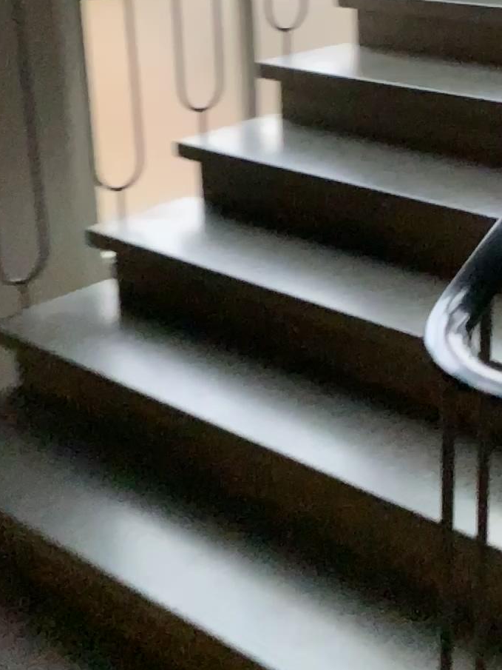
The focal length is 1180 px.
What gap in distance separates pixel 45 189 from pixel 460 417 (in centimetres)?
202

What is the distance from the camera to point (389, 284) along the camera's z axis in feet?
8.23

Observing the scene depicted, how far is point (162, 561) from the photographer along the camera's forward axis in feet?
7.17

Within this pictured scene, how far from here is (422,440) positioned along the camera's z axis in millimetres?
2211

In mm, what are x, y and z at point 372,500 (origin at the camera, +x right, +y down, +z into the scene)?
(209, 283, 2051)

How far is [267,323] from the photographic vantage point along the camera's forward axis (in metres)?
2.63

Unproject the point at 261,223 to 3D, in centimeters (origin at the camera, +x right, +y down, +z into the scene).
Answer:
(3, -28, 295)

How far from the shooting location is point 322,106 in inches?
121

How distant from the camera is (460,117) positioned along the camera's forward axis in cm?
279

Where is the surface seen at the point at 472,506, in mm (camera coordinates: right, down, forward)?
(353, 272, 1904)

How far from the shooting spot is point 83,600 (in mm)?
2234

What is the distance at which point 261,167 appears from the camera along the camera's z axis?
2.89 m

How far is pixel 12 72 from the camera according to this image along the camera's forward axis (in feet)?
9.91
